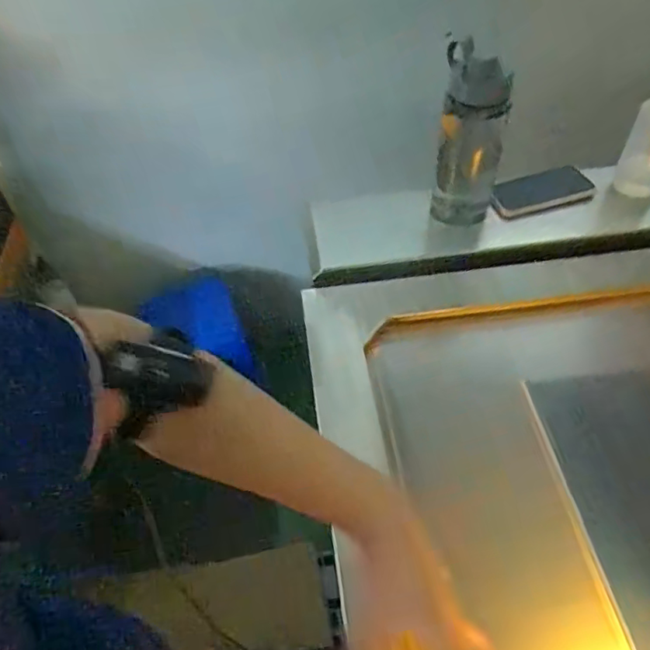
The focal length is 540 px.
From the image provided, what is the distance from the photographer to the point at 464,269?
0.810m

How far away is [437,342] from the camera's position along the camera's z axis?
0.771 metres

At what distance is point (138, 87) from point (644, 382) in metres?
0.830

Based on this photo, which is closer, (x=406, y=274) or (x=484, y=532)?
(x=484, y=532)

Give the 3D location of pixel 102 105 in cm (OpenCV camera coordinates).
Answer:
(-38.2, -37.8, 90.9)

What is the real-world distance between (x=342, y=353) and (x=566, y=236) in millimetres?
405

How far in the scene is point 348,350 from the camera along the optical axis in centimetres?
77.9

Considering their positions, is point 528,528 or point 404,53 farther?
point 404,53

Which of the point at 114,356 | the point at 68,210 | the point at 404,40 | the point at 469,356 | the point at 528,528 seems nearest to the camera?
the point at 114,356

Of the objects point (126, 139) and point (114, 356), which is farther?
point (126, 139)

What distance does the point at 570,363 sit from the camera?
736mm

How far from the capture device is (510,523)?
2.044 feet

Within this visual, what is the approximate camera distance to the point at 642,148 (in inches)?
33.88

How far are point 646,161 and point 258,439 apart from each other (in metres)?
0.804

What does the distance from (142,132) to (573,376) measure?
80.1cm

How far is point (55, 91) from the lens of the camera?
3.041 feet

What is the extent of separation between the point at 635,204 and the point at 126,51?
825 mm

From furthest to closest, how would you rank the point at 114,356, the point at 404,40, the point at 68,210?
1. the point at 68,210
2. the point at 404,40
3. the point at 114,356

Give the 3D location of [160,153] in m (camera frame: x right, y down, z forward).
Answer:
(-0.311, -0.324, 1.002)

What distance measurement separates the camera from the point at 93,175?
115.3cm

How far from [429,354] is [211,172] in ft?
2.123

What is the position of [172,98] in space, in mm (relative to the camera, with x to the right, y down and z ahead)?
(-235, -350, 818)

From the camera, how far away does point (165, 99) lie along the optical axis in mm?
825
